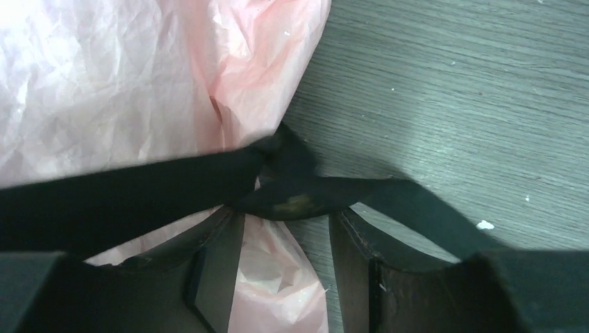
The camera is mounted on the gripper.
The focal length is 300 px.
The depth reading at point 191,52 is 17 centimetres.
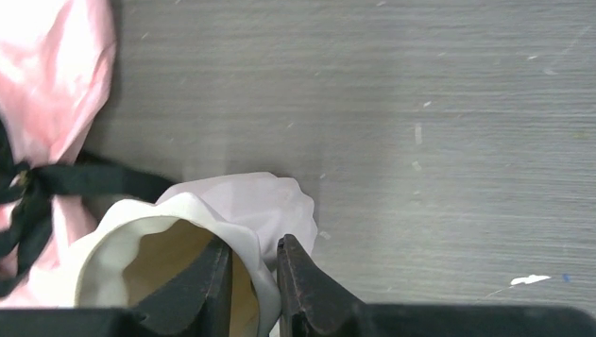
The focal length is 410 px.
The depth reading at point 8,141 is 26 centimetres.
